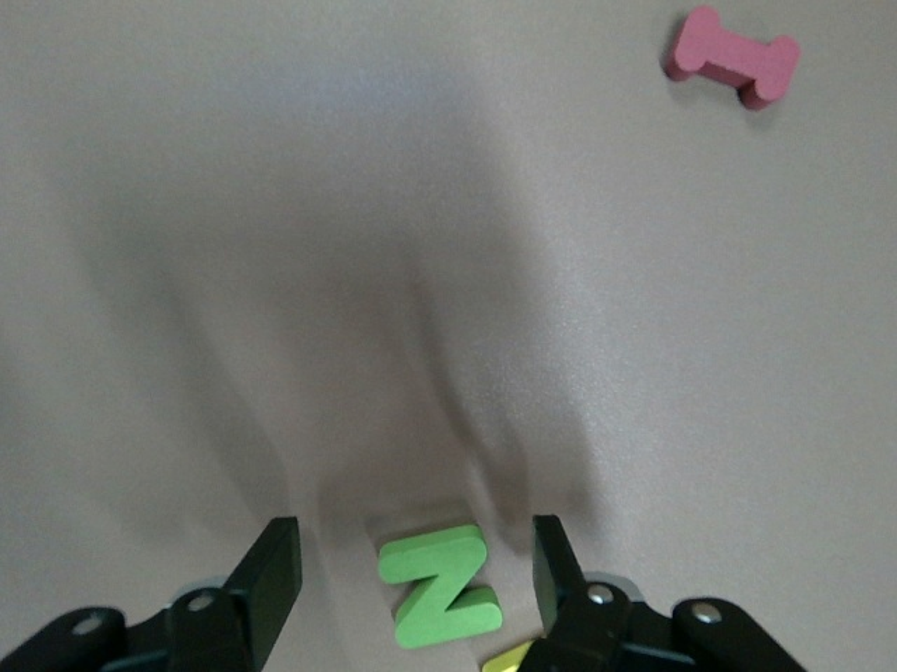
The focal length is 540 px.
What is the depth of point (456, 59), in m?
0.15
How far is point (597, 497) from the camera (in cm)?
15.9
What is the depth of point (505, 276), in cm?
15.3
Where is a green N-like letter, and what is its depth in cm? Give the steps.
Pixel: (440, 612)
Endpoints: (427, 534), (451, 639)
Apparent size = sqrt((451 - 427)**2 + (639 - 534)**2) = 108 px
True size ~ 3.1 cm
Depth = focal length * true size / apparent size = 540 * 3.1 / 108 = 15.5 cm
